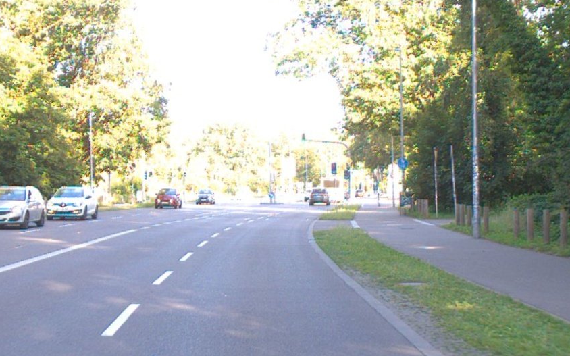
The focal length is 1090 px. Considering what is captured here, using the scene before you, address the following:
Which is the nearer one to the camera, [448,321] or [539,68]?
[448,321]

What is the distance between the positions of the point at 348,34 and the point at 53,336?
6919 centimetres

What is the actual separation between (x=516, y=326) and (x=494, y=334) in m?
0.36

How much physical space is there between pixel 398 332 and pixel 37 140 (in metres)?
66.3

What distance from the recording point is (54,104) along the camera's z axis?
77.6 m

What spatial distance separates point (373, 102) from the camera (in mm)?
73019

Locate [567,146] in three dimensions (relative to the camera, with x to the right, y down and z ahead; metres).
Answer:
(8.05, -0.84, 31.29)

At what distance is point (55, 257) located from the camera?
23.3m

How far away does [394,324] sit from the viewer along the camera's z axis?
490 inches

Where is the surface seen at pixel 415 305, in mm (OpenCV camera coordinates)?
(1714, 1594, 14361)

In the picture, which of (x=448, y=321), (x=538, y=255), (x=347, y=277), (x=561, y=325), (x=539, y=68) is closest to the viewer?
(x=561, y=325)

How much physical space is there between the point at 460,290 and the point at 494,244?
510 inches

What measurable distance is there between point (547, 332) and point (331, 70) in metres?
63.6

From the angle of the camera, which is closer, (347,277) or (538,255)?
(347,277)

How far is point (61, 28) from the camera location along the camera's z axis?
7670 cm

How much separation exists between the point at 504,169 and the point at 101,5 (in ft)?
112

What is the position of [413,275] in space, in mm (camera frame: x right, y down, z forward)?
(2201, 1580, 18698)

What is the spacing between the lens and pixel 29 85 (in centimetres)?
6821

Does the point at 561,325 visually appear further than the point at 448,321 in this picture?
No

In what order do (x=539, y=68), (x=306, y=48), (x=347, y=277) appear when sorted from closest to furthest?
1. (x=347, y=277)
2. (x=539, y=68)
3. (x=306, y=48)

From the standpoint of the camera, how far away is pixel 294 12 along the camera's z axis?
2917 inches

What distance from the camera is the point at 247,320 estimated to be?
12.6m

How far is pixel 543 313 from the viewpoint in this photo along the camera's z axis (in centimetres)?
1305
